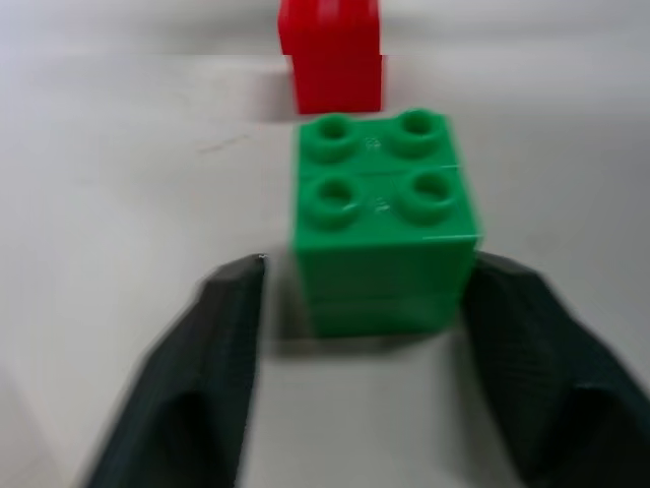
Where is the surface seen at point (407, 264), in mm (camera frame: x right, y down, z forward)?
(16, 4, 75)

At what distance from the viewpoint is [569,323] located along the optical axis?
0.071m

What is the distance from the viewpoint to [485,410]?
0.083m

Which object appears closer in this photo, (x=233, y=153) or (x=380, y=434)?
(x=380, y=434)

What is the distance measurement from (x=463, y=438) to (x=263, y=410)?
4.2 cm

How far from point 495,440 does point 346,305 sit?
40 millimetres

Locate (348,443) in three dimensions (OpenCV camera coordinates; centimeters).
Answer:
(0.5, 4.1, 8.2)

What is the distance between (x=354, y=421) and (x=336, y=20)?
11.1 cm

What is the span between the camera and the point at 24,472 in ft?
0.274

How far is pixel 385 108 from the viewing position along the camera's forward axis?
144 mm

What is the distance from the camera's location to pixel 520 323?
0.074 metres

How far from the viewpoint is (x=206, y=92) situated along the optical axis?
15.7cm

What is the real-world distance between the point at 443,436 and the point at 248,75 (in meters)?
0.145

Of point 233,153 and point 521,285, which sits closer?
point 521,285

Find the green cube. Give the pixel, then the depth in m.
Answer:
[383,219], 0.073 m

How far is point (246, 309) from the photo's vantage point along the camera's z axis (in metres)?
0.085

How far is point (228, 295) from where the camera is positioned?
0.082m

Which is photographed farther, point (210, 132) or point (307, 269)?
point (210, 132)
